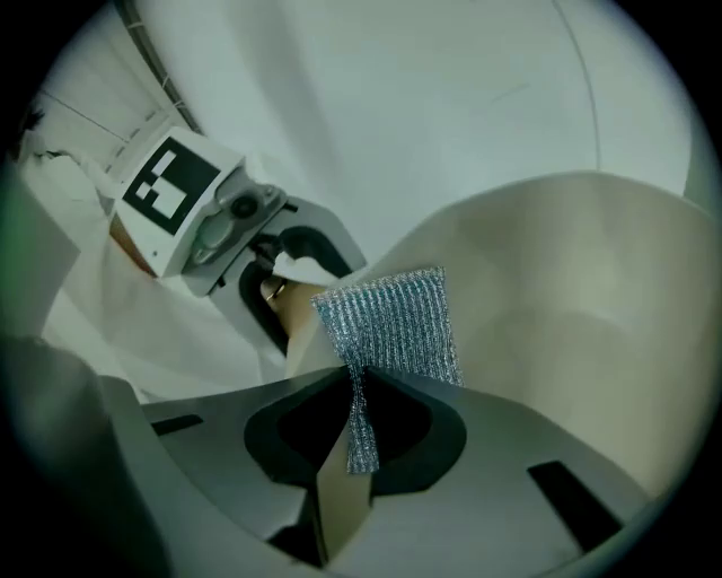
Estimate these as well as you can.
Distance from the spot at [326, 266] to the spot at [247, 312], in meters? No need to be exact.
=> 0.07 meters or so.
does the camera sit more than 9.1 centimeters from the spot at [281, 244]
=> yes
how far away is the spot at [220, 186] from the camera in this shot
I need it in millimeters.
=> About 81 millimeters from the camera.
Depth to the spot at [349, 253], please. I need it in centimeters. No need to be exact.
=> 14 centimeters.
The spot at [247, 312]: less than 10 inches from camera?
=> yes
